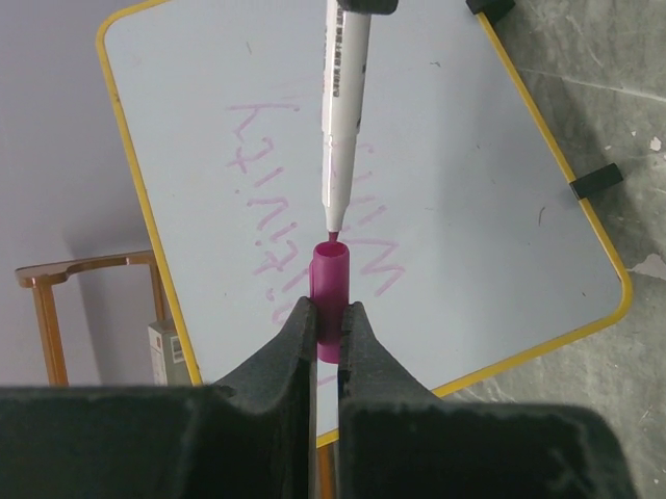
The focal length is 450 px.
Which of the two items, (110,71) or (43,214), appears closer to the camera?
(110,71)

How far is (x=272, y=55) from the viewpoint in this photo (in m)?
0.331

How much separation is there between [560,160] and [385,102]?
12.6cm

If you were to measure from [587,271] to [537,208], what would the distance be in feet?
0.168

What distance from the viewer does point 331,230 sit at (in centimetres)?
12.9

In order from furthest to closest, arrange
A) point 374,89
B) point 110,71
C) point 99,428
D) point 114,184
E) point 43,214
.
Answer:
point 114,184 → point 43,214 → point 110,71 → point 374,89 → point 99,428

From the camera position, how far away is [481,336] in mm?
274

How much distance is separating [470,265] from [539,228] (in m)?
0.053

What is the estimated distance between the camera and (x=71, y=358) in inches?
23.59

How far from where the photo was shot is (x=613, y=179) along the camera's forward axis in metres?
0.275

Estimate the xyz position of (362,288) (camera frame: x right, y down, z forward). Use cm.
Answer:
(1.9, 2.5, 28.6)

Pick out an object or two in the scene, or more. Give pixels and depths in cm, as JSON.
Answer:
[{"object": "board", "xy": [457, 156], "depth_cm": 30.3}, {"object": "magenta marker cap", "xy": [331, 278], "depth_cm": 13.1}]

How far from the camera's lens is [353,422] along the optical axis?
1.32 inches

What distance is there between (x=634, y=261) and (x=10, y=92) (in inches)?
26.23

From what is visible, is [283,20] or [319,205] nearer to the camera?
[319,205]

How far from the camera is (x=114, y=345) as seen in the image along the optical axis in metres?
0.634

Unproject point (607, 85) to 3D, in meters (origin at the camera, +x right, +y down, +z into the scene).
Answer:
(0.184, -0.110, 0.290)

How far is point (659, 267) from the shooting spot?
11.06 inches
